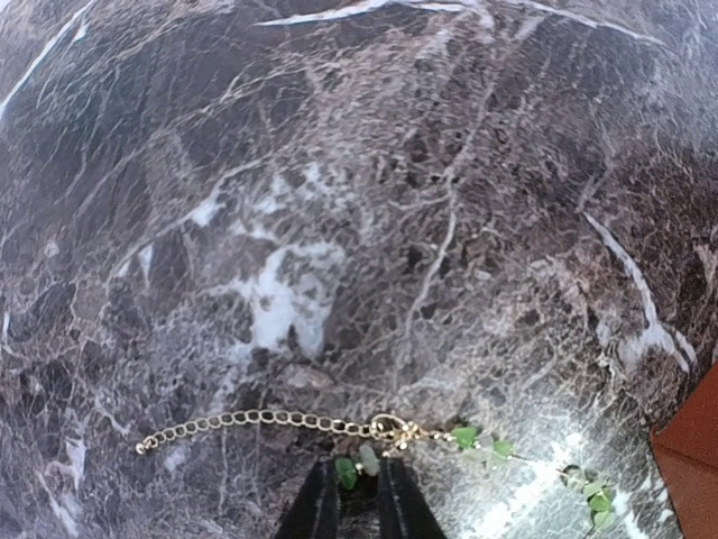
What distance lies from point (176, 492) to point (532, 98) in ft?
0.543

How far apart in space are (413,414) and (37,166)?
0.507 ft

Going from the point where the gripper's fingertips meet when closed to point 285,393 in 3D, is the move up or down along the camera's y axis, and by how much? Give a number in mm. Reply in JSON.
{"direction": "up", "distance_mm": 21}

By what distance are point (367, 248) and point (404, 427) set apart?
0.049 meters

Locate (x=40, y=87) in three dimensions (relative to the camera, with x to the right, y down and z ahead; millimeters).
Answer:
(-129, -77, 112)

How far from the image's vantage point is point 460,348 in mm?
99

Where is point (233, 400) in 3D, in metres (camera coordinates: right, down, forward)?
(-0.032, 0.035, 0.098)

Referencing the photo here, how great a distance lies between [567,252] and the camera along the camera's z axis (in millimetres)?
101

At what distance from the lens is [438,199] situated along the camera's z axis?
0.103 metres

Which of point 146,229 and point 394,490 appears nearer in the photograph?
point 394,490

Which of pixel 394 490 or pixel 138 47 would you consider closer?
pixel 394 490

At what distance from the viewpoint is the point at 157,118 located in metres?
0.108

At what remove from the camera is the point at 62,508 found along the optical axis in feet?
0.308

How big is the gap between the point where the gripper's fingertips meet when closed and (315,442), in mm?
15

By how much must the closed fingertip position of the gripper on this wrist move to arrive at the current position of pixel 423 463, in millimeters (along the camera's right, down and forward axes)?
(18, -1, 3)

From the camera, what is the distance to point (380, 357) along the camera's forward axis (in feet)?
0.324

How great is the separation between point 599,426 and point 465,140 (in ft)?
0.316

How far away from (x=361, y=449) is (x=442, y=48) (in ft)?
0.405

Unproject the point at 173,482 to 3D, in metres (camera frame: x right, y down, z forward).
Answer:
(-0.053, 0.063, 0.095)

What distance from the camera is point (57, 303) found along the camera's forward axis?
102mm

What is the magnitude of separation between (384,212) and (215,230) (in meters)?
0.047

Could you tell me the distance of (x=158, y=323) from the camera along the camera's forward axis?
101 millimetres

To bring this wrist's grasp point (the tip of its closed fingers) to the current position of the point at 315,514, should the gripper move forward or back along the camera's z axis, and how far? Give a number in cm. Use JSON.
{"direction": "back", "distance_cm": 2.7}

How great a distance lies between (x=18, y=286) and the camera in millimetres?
103
